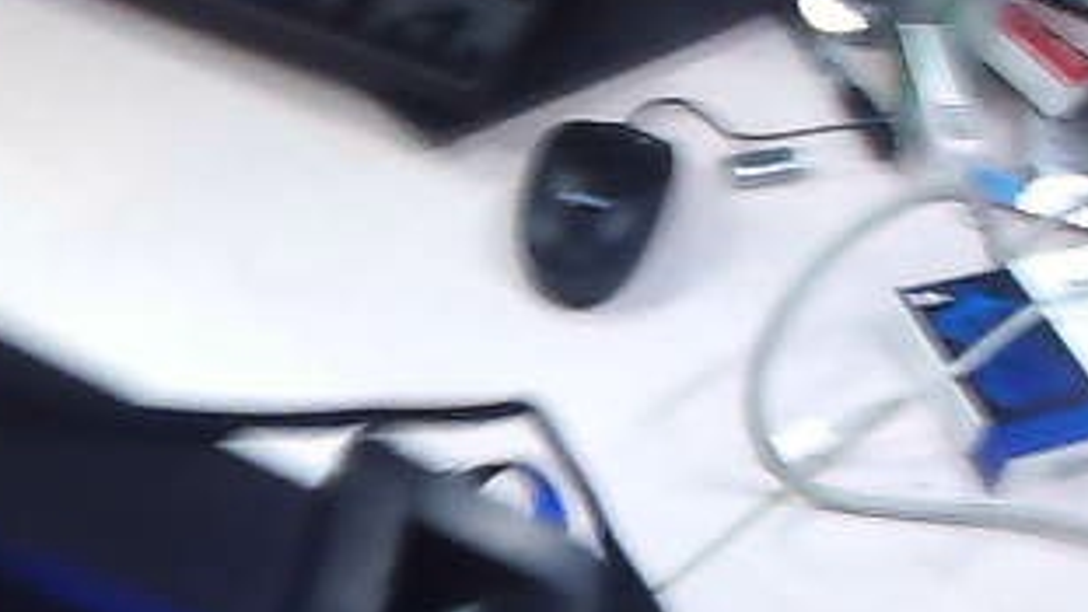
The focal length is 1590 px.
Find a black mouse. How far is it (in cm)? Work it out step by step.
Pixel: (599, 180)
Edge pixels: (522, 189), (653, 236)
Apparent span = √((653 - 522)² + (236 - 189)²) = 139 px
Real span ≈ 5.7 cm
Depth = focal length × real span / apparent span = 1590 × 5.7 / 139 = 65.2 cm
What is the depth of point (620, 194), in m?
0.65
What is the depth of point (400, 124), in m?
0.72
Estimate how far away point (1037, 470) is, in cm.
61.1
